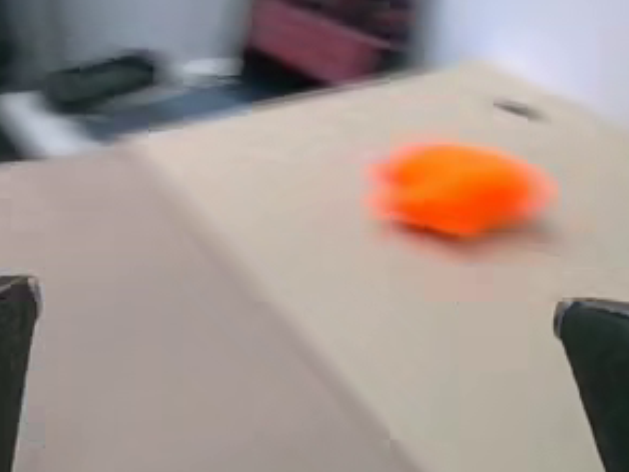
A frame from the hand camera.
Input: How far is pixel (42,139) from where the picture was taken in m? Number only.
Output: 1.047
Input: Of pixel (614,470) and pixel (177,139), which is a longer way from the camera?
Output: pixel (177,139)
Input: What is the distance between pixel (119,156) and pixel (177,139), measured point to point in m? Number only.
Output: 0.059
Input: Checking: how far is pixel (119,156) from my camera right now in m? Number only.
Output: 0.716
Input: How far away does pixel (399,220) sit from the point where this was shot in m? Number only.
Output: 0.631
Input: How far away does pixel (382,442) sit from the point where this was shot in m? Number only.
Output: 0.440
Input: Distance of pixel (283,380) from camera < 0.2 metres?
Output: nope
